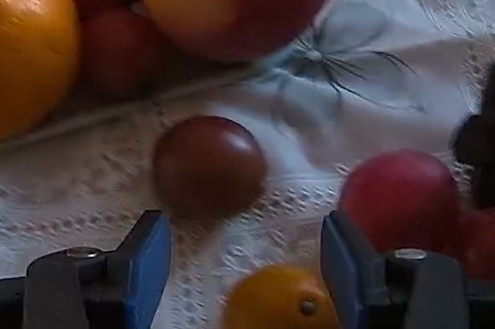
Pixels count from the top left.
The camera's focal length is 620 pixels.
[request] A tight bounding box around the red fruit at 399,199 must grow to also include the dark reddish fruit at 210,166. Which side edge has to be pushed outward, the right or left one? Answer in JSON.
[reply] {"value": "left"}
[request] Exchanging the small orange fruit at 279,328 with the red fruit at 399,199, does the red fruit at 399,199 travel toward the image's right or left side? Answer in JSON.
[reply] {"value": "left"}
[request] In pixel coordinates where y counts downward from the top row, which of the dark reddish fruit at 210,166 or the small orange fruit at 279,328 has the smaller y value? Answer in JSON.
[reply] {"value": "the dark reddish fruit"}
